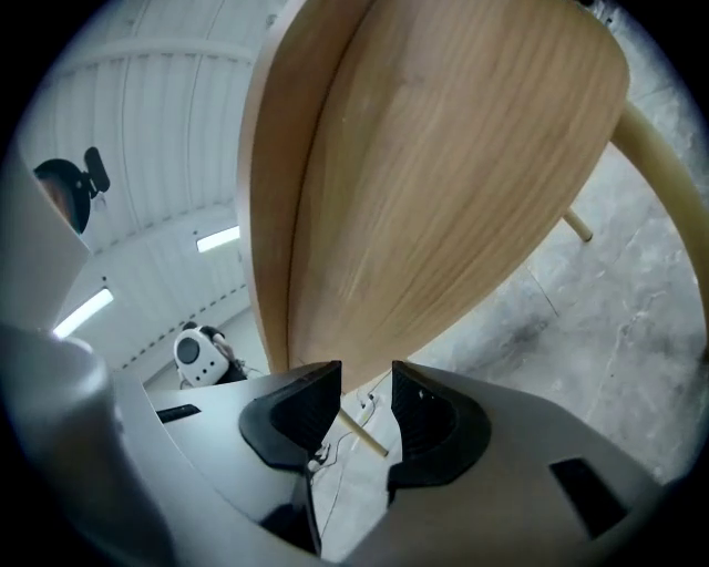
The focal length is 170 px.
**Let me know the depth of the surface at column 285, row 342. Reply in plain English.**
Roughly 8.6 inches.

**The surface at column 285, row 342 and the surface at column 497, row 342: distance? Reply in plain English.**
Best guess: 22.5 inches.

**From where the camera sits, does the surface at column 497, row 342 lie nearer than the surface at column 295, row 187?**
no

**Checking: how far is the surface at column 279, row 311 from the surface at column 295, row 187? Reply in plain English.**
Best guess: 4.8 inches.

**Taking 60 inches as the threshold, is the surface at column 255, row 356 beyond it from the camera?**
yes

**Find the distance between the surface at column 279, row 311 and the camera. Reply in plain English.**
6.3 inches, roughly.

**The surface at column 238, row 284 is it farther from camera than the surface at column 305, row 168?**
yes

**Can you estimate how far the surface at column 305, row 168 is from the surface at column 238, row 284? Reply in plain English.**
151.7 inches or so.

